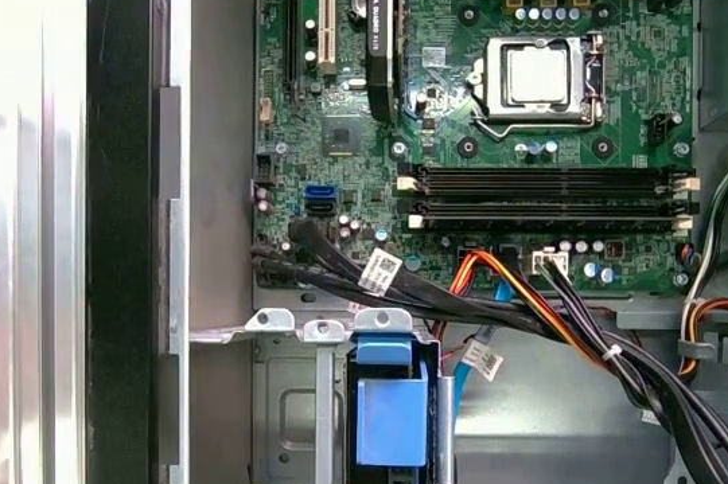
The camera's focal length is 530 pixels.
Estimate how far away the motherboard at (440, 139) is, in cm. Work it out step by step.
Real span ≈ 24.4 cm
Endpoints: (256, 139), (692, 139)
Span in pixels = 692 − 256 = 436 px
Distance from the camera = focal length × real span ÷ span in pixels = 530 × 24.4 ÷ 436 = 29.7 cm
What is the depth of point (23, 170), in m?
0.325
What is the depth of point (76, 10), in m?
0.323
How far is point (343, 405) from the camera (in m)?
0.169
